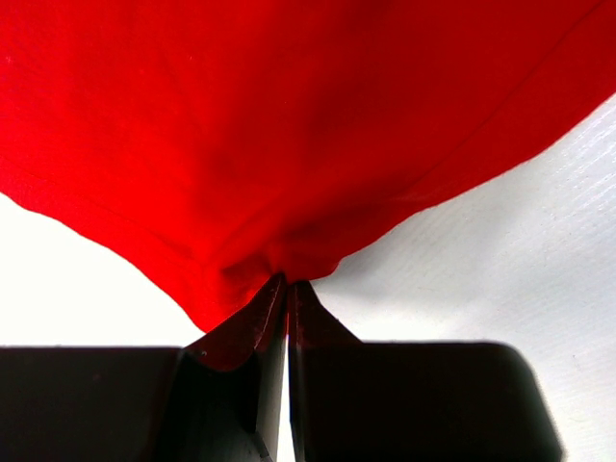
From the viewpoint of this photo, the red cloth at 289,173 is 4.4 inches away.
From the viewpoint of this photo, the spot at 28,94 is 4.6 inches away.
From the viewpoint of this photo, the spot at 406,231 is 4.7 inches away.
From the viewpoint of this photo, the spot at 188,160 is 4.7 inches away.
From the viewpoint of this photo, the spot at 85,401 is 1.2 inches away.
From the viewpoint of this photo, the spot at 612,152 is 3.5 inches away.
